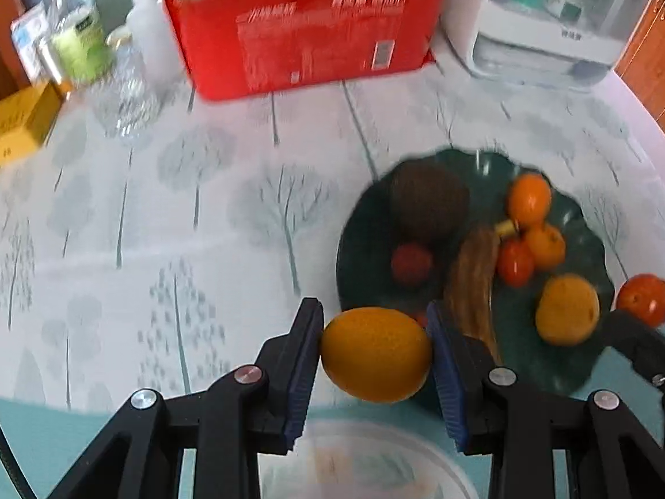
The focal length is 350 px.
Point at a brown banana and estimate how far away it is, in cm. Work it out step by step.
Position in the image: (468, 291)
Edges: (444, 294), (491, 294)
Apparent span = 491 - 444 = 47 px
Actual span ~ 3.3 cm
Distance = focal length * actual span / apparent span = 350 * 3.3 / 47 = 24.6 cm
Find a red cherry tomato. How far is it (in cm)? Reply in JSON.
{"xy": [516, 262], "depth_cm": 25.8}
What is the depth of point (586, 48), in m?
0.349
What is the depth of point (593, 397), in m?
0.064
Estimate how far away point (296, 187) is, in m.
0.314
